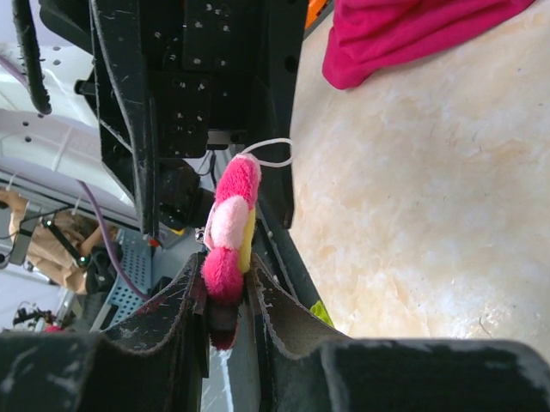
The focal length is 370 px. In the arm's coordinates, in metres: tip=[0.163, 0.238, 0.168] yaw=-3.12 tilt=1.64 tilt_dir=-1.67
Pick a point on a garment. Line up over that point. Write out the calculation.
Garment: pixel (388, 32)
Spot straight below the gripper: (472, 355)
Offset right in the picture ≈ 0.084 m, ignoring height (the point only appears left of the landing spot because of the viewpoint)
Offset up in the picture ≈ 0.268 m
Picture right, in the arm's axes = (cos(yaw), sin(yaw)) = (cos(-3.12), sin(-3.12)) = (-1.000, -0.022)
Picture up, in the arm's axes = (-sin(yaw), cos(yaw)) = (0.022, -1.000)
Move = offset right × picture right + offset up × picture up = 0.084 × (-1.000, -0.022) + 0.268 × (0.022, -1.000) = (-0.078, -0.270) m
Goal = tip + move = (0.163, 0.238) + (-0.078, -0.270) = (0.085, -0.032) m
Distance to move = √((-0.078)² + (-0.270)²) = 0.281 m
Already lined up (within 0.02 m)? 0.281 ≥ 0.02, so no
